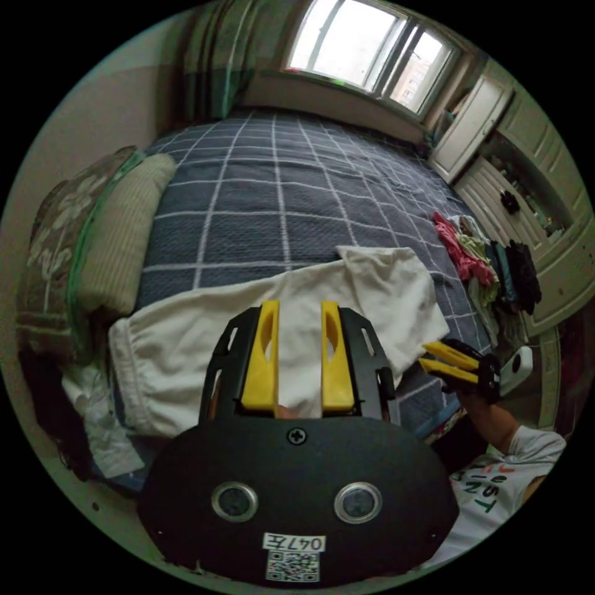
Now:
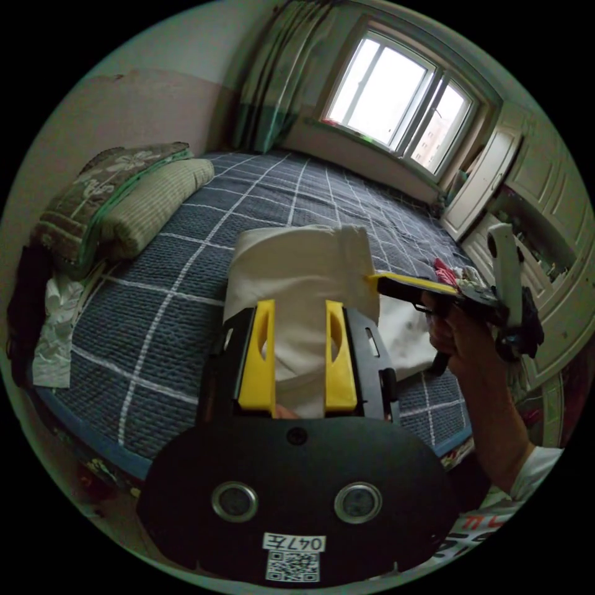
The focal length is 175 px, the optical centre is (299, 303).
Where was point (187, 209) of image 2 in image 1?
[161, 225]
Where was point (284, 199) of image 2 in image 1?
[265, 174]
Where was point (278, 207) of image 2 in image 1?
[263, 188]
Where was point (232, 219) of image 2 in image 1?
[216, 222]
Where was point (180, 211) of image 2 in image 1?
[154, 231]
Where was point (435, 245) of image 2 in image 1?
[429, 192]
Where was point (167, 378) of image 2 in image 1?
hidden
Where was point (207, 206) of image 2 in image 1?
[182, 212]
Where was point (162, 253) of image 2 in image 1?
[158, 296]
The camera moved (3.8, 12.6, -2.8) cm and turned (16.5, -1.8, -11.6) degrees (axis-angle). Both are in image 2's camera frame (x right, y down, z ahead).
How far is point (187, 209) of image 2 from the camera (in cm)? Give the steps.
Same point in image 1: (161, 225)
Lens distortion: too large to triangulate
Depth by eye ≈ 42.4 cm
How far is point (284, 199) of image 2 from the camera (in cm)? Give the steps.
Same point in image 1: (265, 174)
Lens distortion: too large to triangulate
Depth by eye ≈ 63.3 cm
